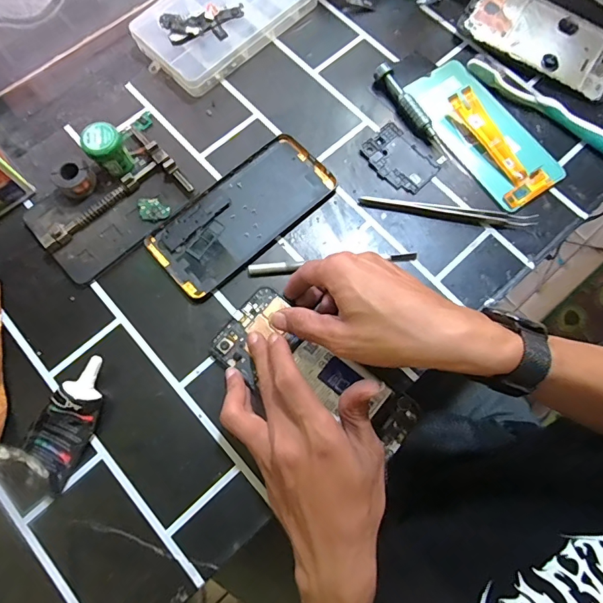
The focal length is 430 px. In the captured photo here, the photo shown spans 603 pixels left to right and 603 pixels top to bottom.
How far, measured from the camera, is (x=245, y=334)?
1.123 feet

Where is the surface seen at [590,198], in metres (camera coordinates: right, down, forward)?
(0.261, -0.093, 0.391)

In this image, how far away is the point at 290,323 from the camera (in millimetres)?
305

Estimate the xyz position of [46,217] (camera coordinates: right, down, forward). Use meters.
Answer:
(-0.218, -0.072, 0.372)

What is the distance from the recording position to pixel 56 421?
0.323 m

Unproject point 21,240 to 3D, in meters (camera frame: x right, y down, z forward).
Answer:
(-0.241, -0.052, 0.374)

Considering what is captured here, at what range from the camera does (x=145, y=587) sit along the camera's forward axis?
29.6 cm

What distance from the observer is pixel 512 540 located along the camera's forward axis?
352mm

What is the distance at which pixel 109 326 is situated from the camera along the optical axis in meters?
0.350

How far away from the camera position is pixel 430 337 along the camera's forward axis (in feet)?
0.802

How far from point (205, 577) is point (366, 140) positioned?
37.3cm

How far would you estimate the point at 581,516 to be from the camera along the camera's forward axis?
337mm

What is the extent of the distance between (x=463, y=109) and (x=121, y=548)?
451 millimetres

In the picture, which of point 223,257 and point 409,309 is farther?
point 223,257

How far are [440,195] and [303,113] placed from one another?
149 millimetres

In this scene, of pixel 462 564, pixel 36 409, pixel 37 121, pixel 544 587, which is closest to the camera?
pixel 544 587

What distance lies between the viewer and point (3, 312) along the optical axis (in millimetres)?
354

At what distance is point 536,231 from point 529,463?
7.74 inches

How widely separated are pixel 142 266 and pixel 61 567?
22.5cm

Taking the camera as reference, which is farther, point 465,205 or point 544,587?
point 465,205

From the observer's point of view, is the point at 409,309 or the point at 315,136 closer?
the point at 409,309

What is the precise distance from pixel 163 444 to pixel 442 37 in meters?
0.460

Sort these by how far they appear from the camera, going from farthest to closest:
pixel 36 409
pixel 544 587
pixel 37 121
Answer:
1. pixel 37 121
2. pixel 36 409
3. pixel 544 587
